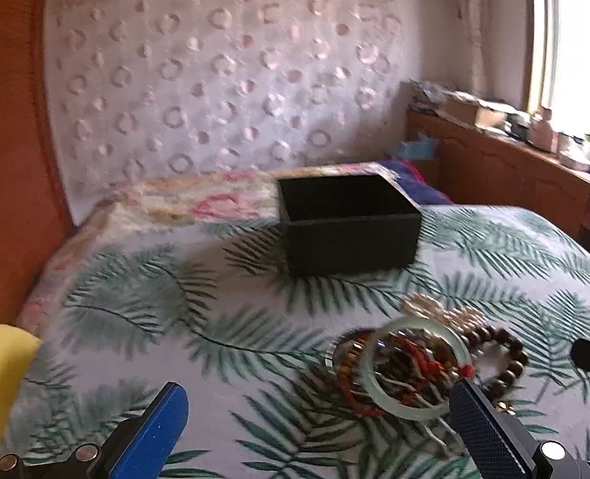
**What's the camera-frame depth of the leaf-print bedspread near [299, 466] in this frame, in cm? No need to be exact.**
I'd say 15 centimetres.

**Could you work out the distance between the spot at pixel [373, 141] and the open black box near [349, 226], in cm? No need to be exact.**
It comes to 214 centimetres.

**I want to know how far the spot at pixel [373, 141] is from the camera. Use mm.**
Estimated at 2232 millimetres.

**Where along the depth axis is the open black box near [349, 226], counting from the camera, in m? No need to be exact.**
Approximately 0.28 metres.

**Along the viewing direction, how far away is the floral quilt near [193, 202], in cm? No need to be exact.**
Roughly 125 centimetres.

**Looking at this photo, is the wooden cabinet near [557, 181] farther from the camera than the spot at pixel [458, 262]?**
yes

